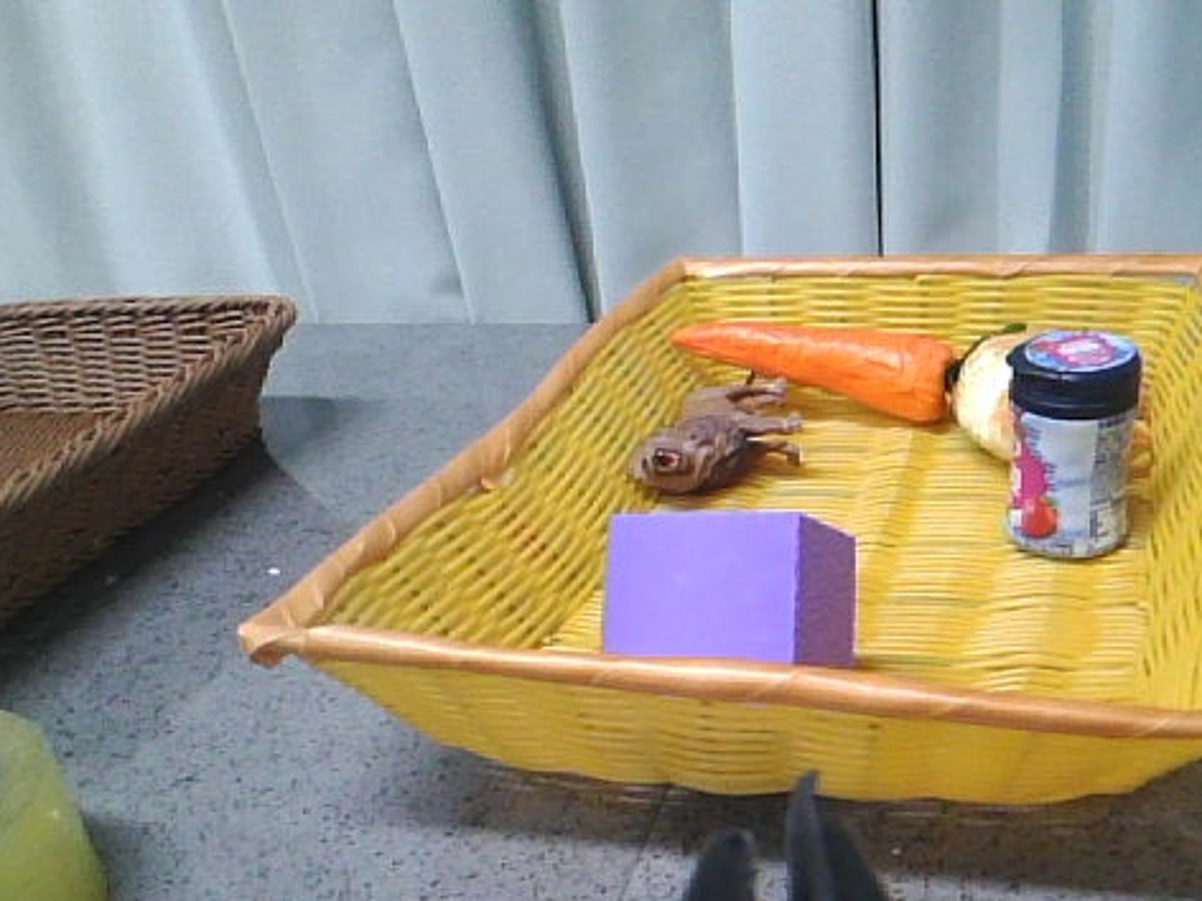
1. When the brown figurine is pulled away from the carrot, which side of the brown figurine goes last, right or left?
right
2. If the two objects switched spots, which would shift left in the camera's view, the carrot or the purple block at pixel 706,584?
the carrot
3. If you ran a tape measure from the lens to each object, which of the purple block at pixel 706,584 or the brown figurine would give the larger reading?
the brown figurine
